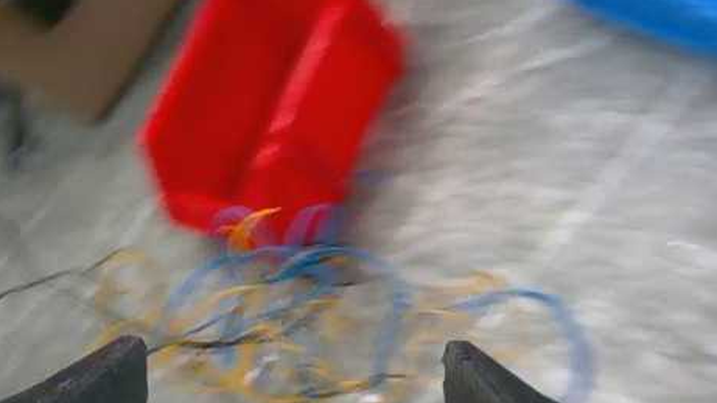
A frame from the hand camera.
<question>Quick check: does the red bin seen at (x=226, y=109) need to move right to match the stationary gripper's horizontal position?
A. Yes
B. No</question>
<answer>A</answer>
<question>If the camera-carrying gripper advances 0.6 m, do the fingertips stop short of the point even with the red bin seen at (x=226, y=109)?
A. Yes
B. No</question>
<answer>B</answer>
